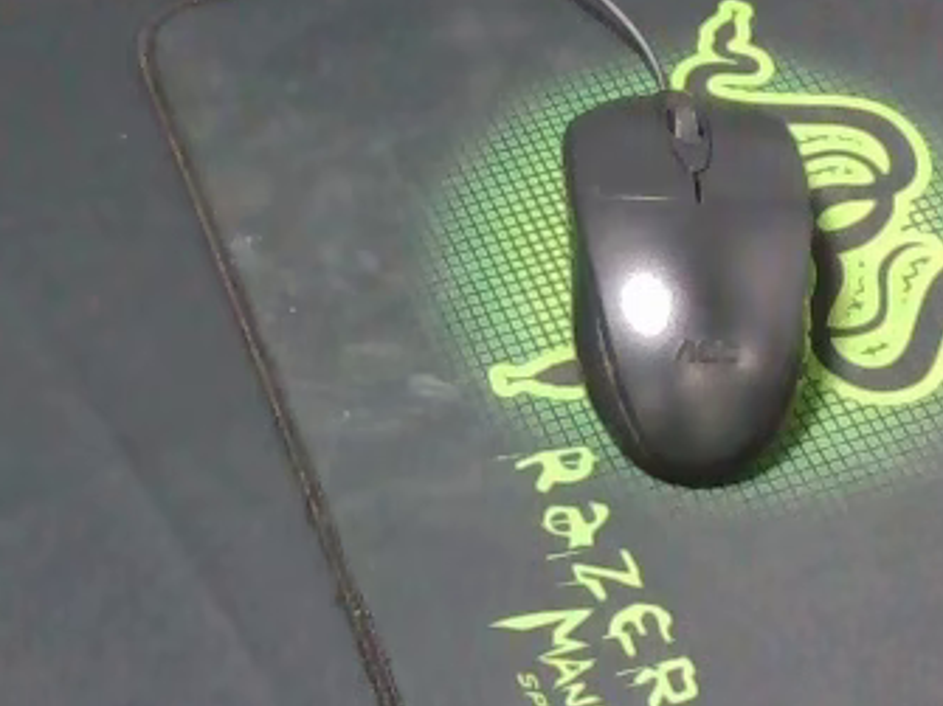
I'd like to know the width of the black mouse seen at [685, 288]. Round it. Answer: approximately 5 centimetres
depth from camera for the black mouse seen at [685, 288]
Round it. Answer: approximately 39 centimetres
